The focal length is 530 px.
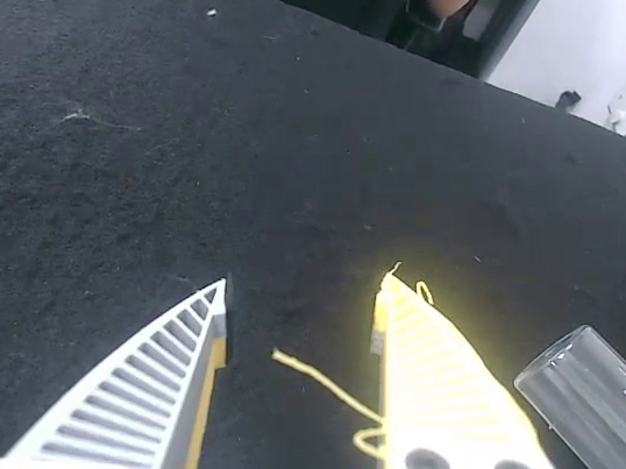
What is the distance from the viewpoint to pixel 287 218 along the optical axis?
27.2 centimetres

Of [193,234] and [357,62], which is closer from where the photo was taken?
[193,234]

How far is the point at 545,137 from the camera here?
40.9 cm

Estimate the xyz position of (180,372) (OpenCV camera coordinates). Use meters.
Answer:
(-0.024, 0.025, 0.094)

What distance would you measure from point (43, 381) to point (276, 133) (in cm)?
18.5

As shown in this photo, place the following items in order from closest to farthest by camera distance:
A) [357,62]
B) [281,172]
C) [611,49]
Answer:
[281,172]
[357,62]
[611,49]

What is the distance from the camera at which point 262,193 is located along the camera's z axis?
0.911 feet

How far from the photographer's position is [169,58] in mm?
326

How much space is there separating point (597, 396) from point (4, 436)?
0.226 meters

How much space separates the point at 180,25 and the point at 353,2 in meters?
0.355

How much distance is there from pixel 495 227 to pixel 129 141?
21.5 centimetres

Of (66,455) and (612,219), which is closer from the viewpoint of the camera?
(66,455)

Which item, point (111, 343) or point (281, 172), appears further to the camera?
point (281, 172)

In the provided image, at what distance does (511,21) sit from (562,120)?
3.883 ft

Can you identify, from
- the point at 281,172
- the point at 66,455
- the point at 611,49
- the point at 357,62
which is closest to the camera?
the point at 66,455

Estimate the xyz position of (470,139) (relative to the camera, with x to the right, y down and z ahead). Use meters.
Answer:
(0.110, -0.067, 0.375)

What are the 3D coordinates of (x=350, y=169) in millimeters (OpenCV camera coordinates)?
(22, -39, 313)

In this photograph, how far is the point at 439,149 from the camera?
354 mm

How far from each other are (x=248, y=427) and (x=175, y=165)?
0.138m

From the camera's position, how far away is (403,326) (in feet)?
0.397

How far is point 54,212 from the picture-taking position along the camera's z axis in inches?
9.12

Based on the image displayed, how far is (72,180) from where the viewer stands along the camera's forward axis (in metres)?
0.245

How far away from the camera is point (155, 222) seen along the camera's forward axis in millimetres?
245
